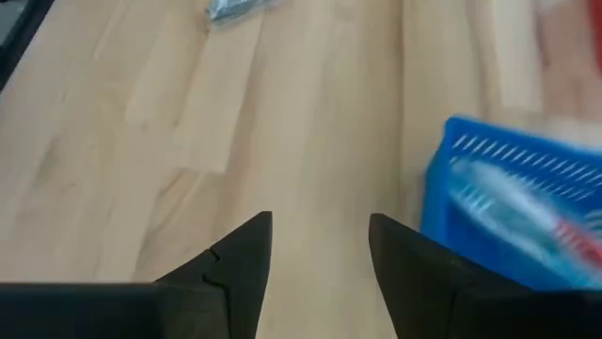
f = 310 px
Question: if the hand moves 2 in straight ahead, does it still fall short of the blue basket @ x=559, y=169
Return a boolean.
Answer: true

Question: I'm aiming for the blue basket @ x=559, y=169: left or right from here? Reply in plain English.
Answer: To bring the tool in line with the blue basket @ x=559, y=169, nudge it right.

